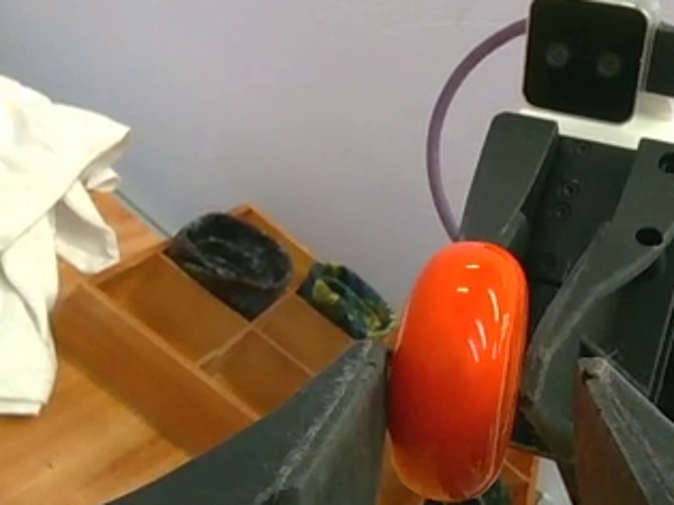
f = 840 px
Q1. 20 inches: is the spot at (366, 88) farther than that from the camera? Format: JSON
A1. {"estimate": true}

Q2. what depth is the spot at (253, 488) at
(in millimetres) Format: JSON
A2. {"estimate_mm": 85}

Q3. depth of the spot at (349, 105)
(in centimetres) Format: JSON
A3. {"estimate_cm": 75.7}

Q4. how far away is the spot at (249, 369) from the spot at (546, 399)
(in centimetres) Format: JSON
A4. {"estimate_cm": 46.1}

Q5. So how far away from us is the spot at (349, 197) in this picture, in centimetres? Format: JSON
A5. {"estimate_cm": 77.5}

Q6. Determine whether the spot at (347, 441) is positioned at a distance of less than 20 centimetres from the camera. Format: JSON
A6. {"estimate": true}

